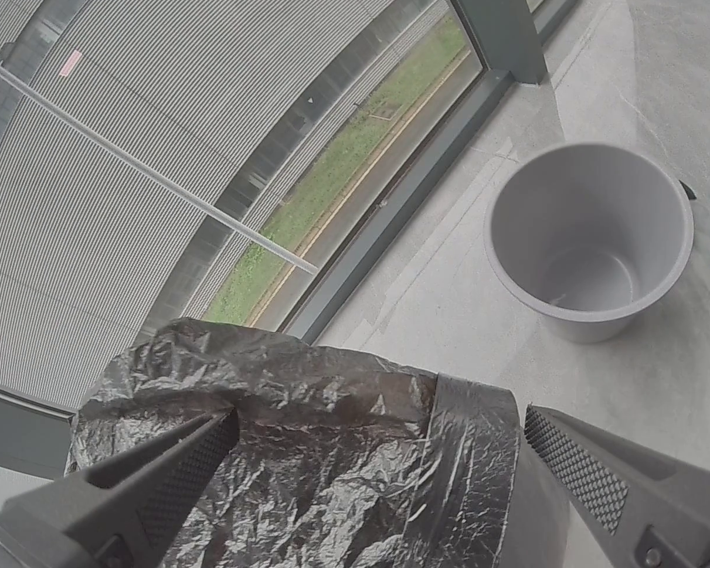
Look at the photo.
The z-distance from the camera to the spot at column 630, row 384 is 34.3cm.
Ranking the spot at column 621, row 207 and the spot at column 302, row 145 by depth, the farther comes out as the spot at column 302, row 145.
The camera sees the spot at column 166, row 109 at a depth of 44.8cm.
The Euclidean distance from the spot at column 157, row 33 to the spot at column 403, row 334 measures 73.6cm.
